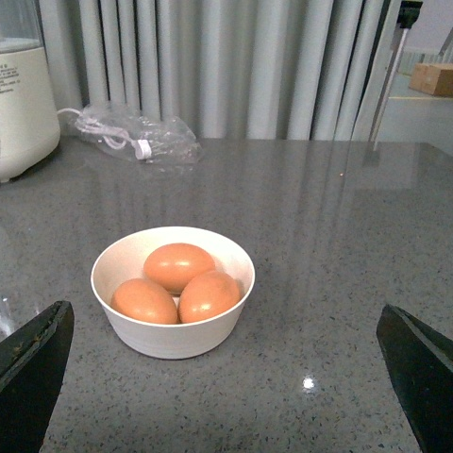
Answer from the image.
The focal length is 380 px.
(1) Is the bowl at pixel (x=118, y=264) more or less of a hazard to an arm working on the right side of the view than to one on the left?
Solution: Less
(2) For someone behind the camera facing the same way, is the bowl at pixel (x=118, y=264) on their left-hand side?
Solution: Yes
